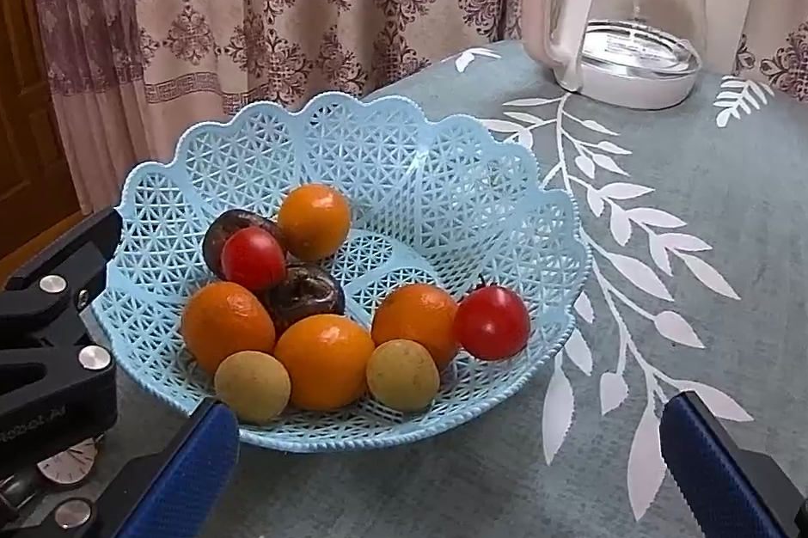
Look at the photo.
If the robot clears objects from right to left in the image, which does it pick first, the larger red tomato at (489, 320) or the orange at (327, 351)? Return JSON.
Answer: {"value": "the larger red tomato"}
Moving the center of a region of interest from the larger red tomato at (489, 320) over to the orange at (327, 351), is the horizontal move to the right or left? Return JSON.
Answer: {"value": "left"}
